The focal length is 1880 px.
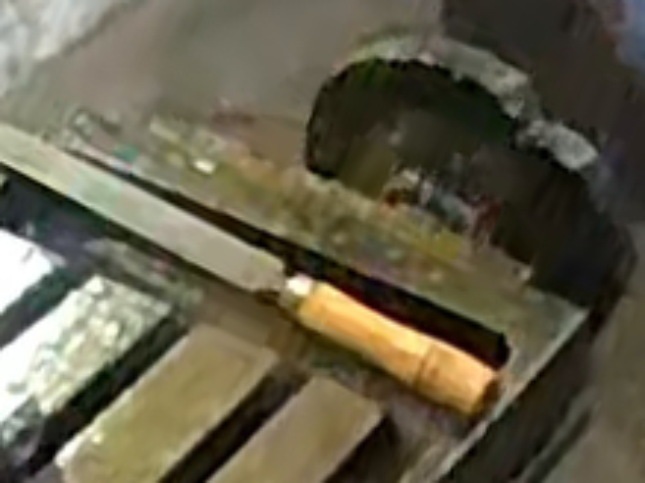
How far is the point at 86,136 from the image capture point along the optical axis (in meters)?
0.741

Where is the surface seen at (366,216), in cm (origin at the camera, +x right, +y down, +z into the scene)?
(1.6, -0.9, 69.3)

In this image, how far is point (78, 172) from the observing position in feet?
2.361

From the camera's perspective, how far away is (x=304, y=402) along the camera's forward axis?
617 millimetres

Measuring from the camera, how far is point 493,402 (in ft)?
1.999

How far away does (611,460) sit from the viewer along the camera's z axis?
65.47 inches

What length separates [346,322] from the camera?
2.057 ft

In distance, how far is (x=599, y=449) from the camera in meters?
1.669

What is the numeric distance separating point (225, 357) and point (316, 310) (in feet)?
0.125

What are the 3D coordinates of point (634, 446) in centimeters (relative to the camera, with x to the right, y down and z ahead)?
(28.0, 18.3, 167.5)

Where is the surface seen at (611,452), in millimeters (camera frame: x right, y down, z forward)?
(257, 188, 1665)

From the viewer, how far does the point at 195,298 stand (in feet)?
2.371

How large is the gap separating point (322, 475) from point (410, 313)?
7.8cm

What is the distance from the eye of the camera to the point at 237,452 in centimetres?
61.1
